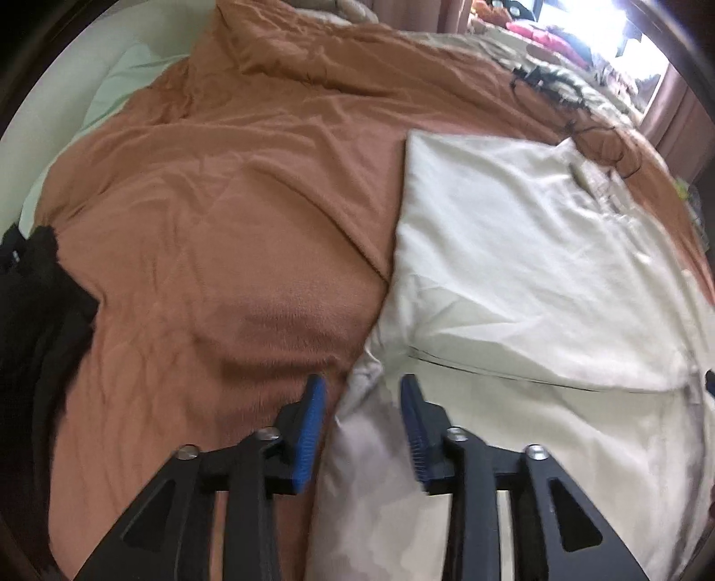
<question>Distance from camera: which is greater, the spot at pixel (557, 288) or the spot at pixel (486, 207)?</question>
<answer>the spot at pixel (486, 207)</answer>
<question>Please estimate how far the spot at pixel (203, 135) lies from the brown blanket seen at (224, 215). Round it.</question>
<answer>approximately 8 inches</answer>
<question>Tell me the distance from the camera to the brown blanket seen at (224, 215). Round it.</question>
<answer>approximately 9 inches</answer>
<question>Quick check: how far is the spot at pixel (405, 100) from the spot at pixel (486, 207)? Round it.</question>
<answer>approximately 11 inches</answer>
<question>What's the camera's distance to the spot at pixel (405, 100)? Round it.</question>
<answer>approximately 14 inches</answer>
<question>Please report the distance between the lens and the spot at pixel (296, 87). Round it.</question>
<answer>approximately 14 inches</answer>
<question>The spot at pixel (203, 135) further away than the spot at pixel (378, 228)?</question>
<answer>yes</answer>
